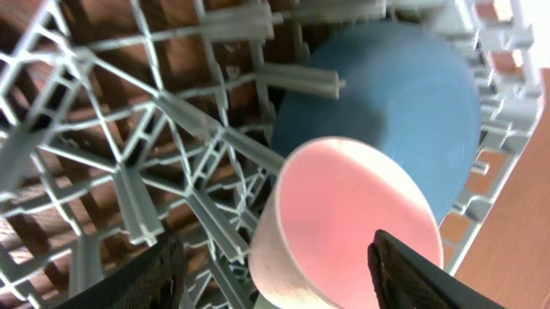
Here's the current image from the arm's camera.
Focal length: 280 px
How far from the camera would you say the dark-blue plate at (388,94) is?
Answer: 177 mm
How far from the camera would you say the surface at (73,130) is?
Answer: 167 mm
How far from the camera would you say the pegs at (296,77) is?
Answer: 177 mm
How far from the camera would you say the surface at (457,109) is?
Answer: 207 mm
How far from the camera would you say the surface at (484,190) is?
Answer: 359 mm
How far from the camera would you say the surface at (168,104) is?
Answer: 162 mm
